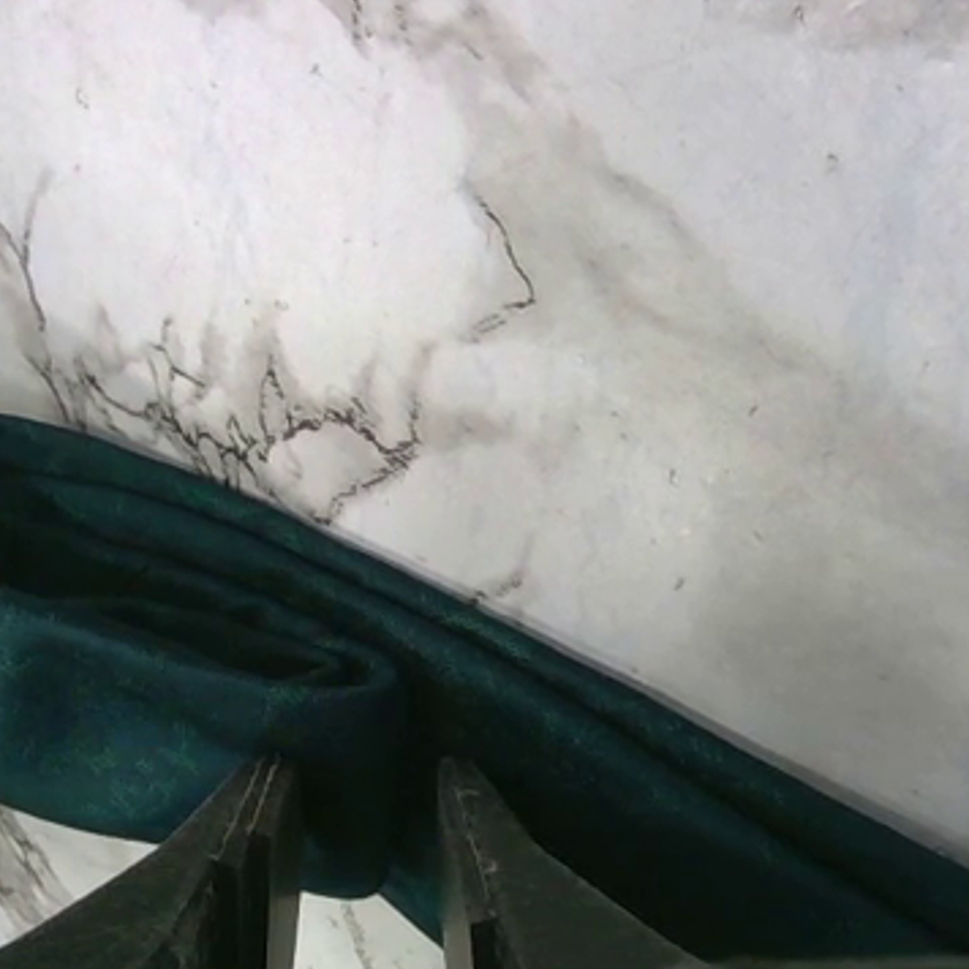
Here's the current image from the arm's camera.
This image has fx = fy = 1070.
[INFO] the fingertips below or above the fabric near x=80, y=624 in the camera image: below
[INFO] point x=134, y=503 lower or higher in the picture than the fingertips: higher
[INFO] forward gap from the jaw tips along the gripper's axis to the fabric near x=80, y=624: 1.5 cm
